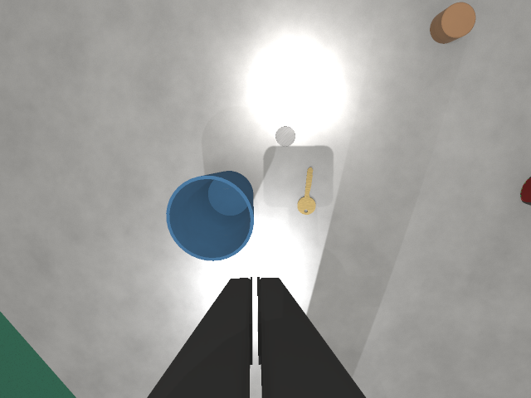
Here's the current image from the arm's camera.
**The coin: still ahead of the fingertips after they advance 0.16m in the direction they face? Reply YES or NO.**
YES.

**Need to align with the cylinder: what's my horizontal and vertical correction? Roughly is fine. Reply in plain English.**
Roughly 0.18m right and 0.13m up.

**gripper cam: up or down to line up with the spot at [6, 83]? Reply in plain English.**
Up, in the image.

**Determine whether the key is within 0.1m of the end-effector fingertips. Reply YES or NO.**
NO.

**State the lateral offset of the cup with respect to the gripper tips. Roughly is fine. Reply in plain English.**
0.05m left to line up with the cup.

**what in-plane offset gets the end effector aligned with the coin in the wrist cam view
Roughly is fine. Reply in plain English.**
It needs 0.03m right and 0.02m up.

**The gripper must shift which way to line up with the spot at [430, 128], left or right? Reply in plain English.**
Looks like right.

